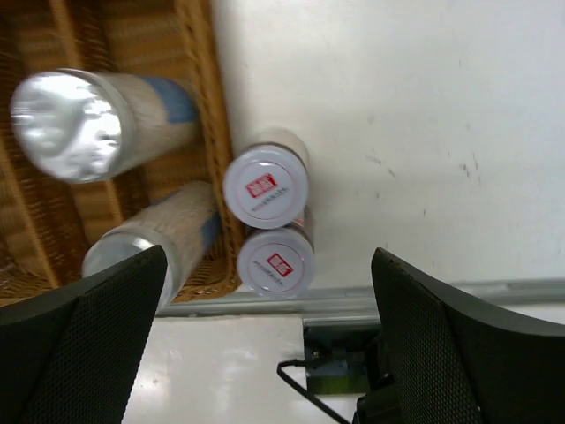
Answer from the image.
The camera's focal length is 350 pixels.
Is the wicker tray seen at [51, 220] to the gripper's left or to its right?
left
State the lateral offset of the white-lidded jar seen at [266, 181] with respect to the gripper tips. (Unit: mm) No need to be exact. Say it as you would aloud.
left six millimetres
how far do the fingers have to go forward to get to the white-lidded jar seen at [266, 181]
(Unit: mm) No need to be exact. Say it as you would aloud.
ninety-five millimetres
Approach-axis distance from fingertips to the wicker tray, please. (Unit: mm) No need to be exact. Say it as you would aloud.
one hundred twenty-five millimetres
